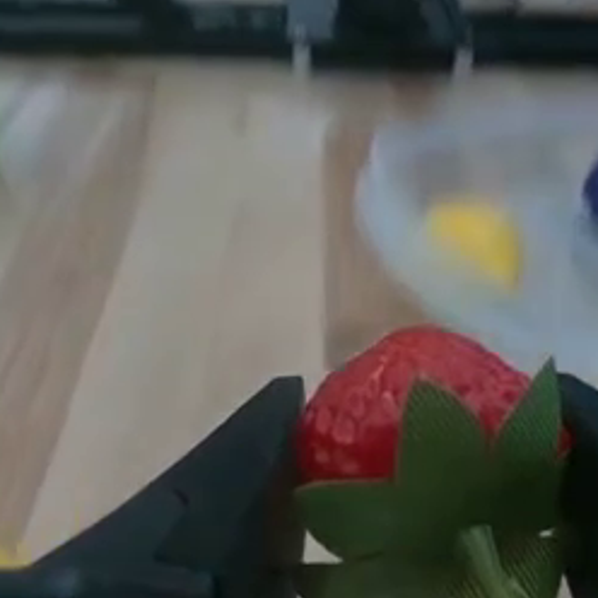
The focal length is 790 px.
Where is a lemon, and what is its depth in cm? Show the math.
Location: (471, 227)
Opposite edges: (438, 205), (519, 261)
Size in pixels = √((519 − 438)² + (261 − 205)²) = 98 px
True size ≈ 3.7 cm
Distance = focal length × true size ÷ size in pixels = 790 × 3.7 ÷ 98 = 29.8 cm
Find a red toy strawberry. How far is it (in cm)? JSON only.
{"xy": [432, 442], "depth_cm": 8.4}
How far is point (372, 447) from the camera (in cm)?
8.6
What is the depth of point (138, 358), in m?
0.287
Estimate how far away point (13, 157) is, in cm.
40.6
